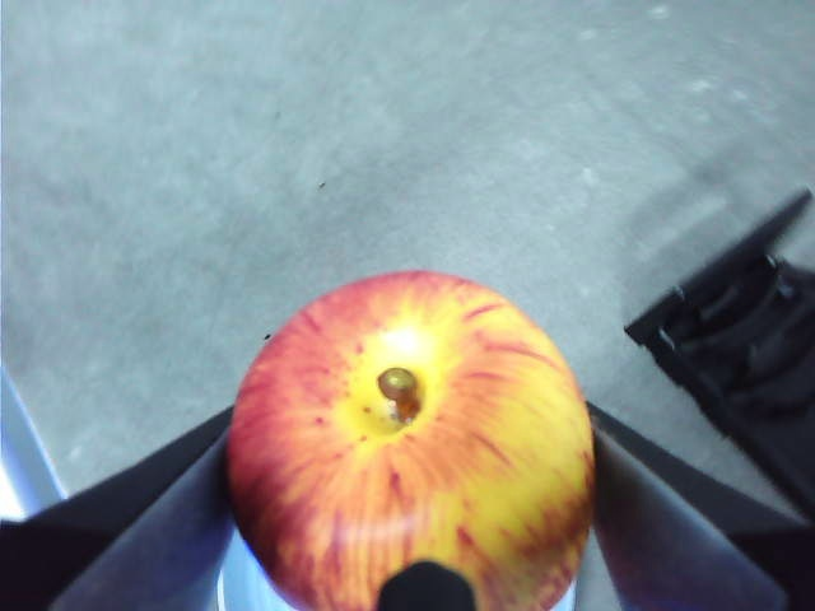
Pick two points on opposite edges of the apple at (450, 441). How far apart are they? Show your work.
Physical span ≈ 6.4 cm
Endpoints: (229, 441), (591, 441)
Span in pixels = 591 - 229 = 362 px
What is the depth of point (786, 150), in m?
0.448
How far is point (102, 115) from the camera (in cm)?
43.9
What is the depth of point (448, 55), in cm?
46.9
